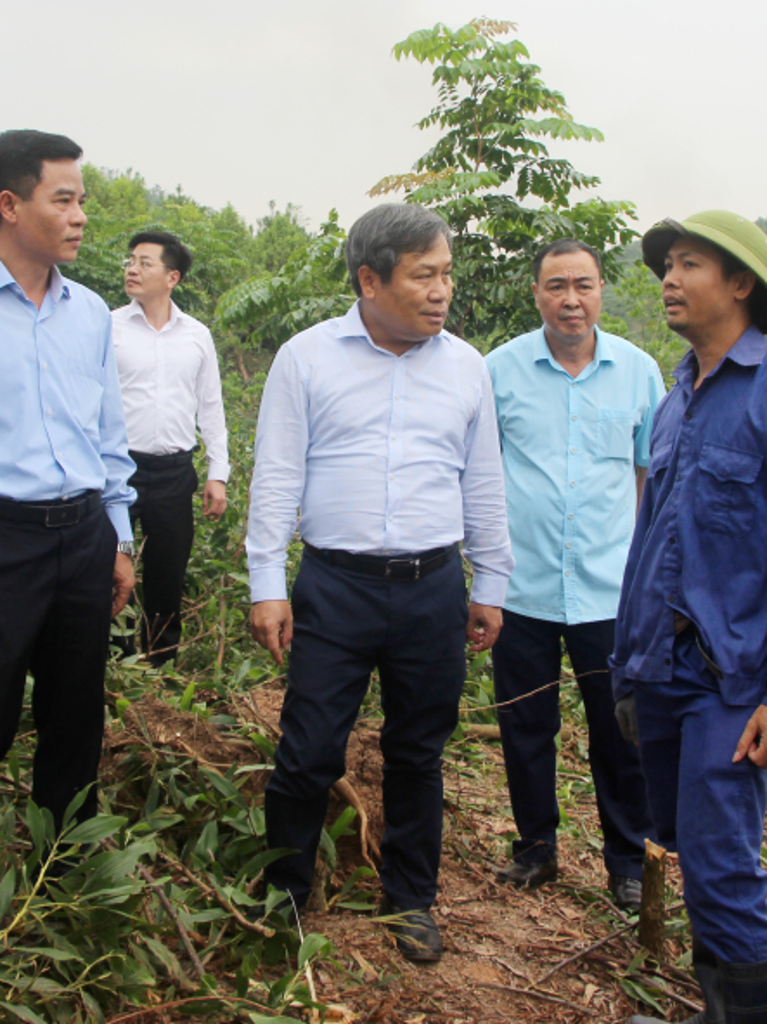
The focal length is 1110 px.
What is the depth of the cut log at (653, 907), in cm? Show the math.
Edge pixels: (653, 841), (650, 956)
Physical span ≈ 32.5 cm
Apparent span = √((653 − 650)² + (956 − 841)²) = 115 px
Distance = focal length × physical span ÷ apparent span = 1110 × 32.5 ÷ 115 = 313.7 cm
